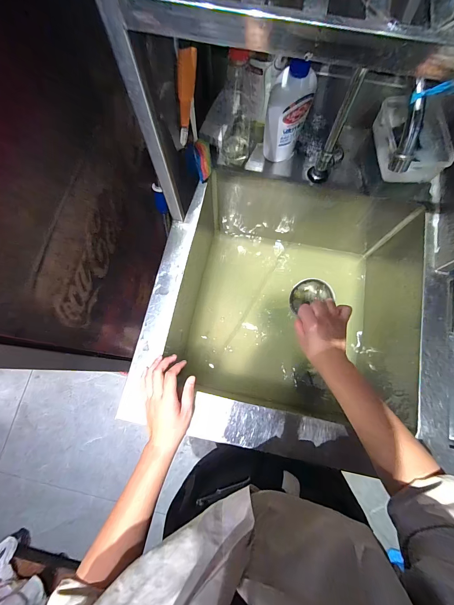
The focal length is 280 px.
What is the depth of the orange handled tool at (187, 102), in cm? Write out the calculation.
Edge pixels: (185, 47), (185, 145)
Real size parallel to the image plane ≈ 13.7 cm
Size in pixels = 145 − 47 = 98 px
Distance = focal length × real size ÷ size in pixels = 280 × 13.7 ÷ 98 = 39.1 cm
